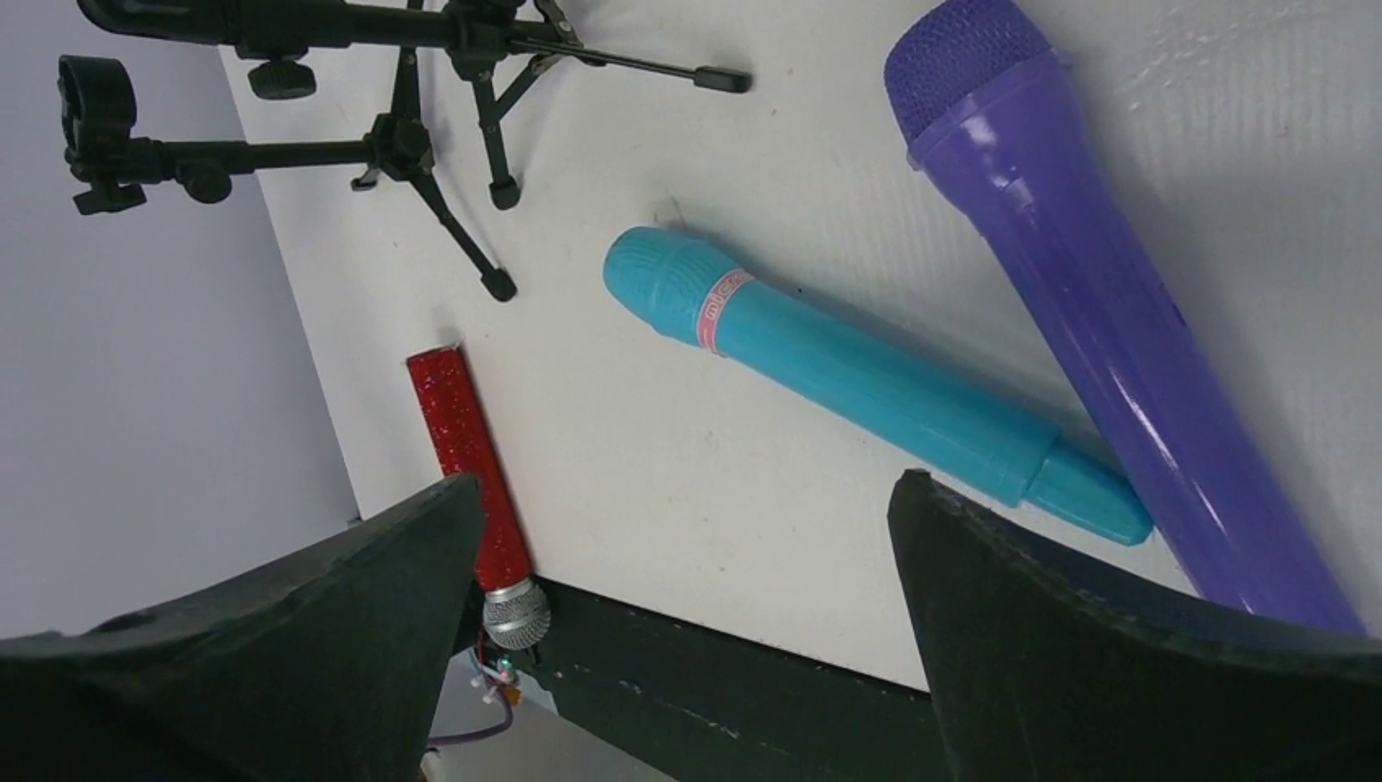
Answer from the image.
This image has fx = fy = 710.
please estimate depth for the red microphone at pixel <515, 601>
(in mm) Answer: 523 mm.
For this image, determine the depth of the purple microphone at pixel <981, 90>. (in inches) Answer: 7.4 in.
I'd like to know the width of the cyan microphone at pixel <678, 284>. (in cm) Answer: 3.2 cm.
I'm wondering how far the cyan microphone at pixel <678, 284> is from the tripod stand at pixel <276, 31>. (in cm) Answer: 17.2 cm.
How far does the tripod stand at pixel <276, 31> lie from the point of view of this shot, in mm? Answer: 248 mm.
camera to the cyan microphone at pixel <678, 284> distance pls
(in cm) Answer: 29.6 cm.
